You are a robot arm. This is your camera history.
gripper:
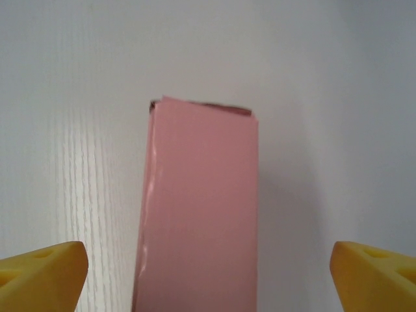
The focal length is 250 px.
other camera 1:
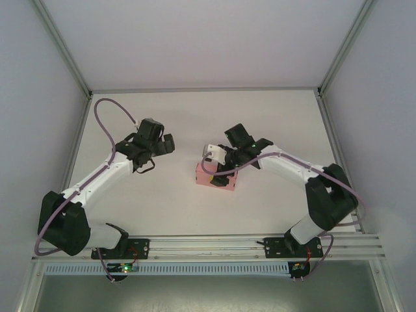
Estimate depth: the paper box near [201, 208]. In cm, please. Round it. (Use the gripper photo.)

8 centimeters

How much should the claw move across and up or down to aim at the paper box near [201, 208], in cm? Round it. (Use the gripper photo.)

0 centimeters to the left, 2 centimeters up

